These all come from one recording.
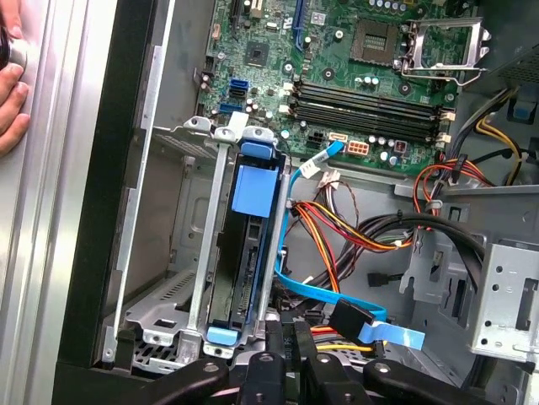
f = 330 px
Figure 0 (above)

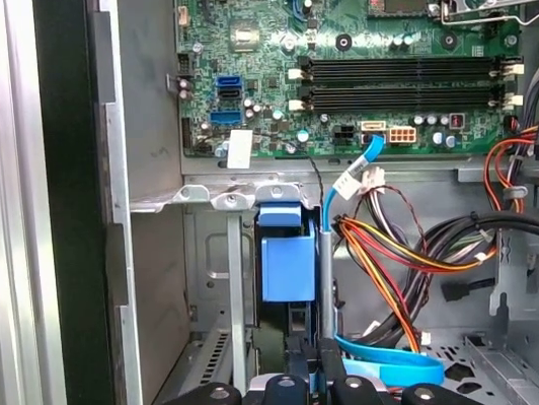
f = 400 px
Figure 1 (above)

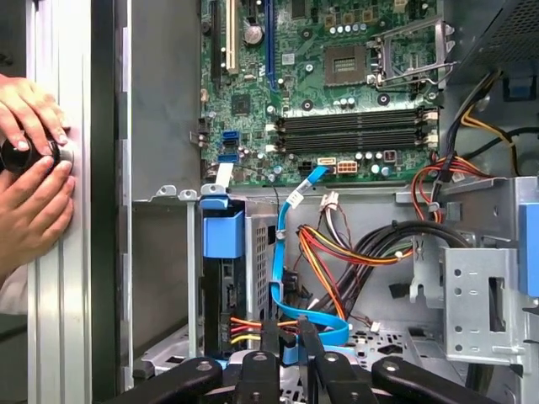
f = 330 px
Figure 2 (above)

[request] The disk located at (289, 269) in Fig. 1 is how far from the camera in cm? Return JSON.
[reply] {"result_cm": 16.2}
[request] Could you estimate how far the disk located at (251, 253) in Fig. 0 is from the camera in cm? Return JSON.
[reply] {"result_cm": 19.3}
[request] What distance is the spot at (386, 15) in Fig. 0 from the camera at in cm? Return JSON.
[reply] {"result_cm": 32.0}
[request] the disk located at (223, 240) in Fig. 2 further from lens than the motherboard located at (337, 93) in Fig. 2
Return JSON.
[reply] {"result": false}
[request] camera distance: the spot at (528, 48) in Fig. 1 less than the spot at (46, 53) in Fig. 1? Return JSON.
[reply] {"result": false}
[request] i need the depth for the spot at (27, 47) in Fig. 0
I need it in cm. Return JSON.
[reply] {"result_cm": 34.5}
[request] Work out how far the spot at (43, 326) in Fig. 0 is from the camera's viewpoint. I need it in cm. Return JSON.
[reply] {"result_cm": 35.2}
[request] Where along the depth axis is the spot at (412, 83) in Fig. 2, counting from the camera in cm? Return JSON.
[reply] {"result_cm": 31.6}
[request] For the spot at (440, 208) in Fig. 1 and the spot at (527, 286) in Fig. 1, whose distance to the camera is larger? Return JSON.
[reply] {"result": "spot at (440, 208) in Fig. 1"}
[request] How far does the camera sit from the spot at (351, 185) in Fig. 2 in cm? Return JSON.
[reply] {"result_cm": 34.3}
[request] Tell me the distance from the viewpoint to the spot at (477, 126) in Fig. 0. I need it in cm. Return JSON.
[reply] {"result_cm": 29.6}
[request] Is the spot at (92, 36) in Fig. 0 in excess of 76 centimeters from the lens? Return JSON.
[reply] {"result": false}
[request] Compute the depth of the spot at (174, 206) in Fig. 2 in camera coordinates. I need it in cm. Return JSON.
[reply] {"result_cm": 32.1}
